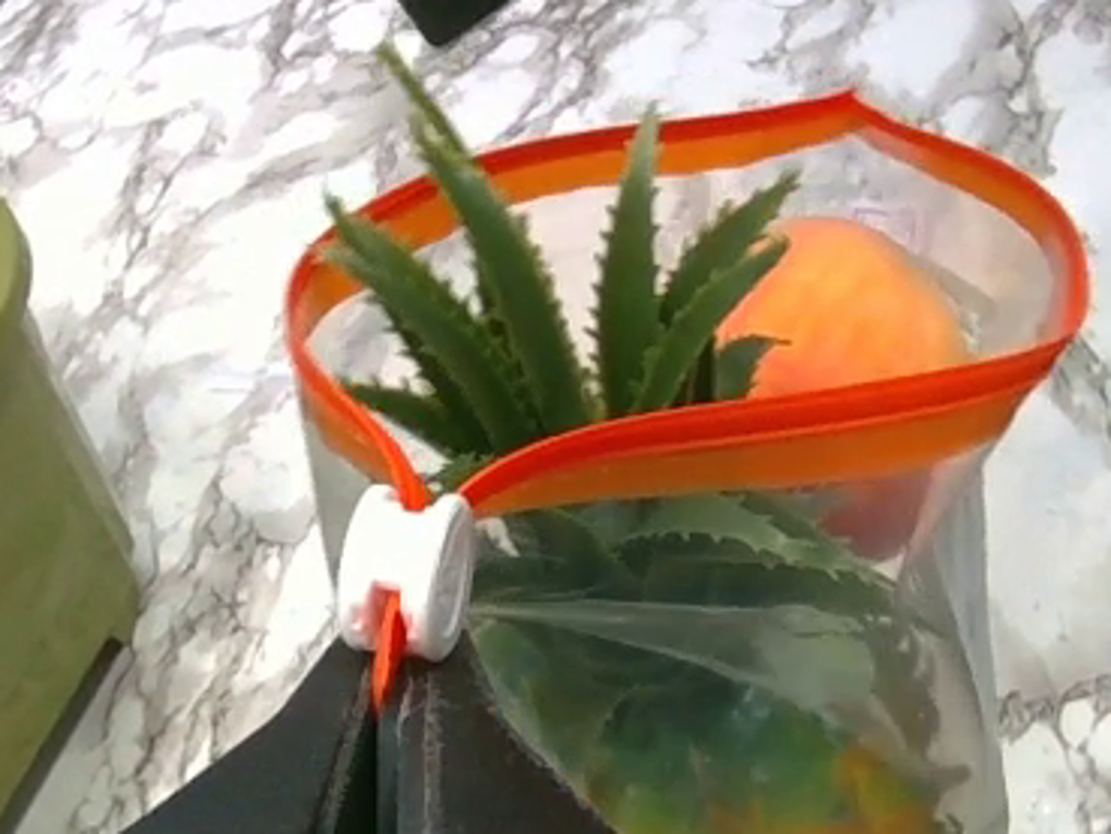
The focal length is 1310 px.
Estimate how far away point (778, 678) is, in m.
0.159
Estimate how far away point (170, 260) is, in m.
0.652
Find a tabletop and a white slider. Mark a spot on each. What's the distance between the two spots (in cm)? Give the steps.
Tabletop: pixel (167, 100), depth ≈ 74.9 cm
White slider: pixel (407, 573), depth ≈ 11.9 cm
Gap across the image ≈ 27.9 cm
Depth gap = 74.9 − 11.9 = 63.0 cm
Total distance = √(gap across the image² + depth gap²) = √(27.9² + 63.0²) = 68.9 cm
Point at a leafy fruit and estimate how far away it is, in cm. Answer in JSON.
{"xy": [489, 341], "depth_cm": 16.5}
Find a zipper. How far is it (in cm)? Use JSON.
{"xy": [739, 438], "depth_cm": 14.1}
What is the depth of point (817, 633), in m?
0.158
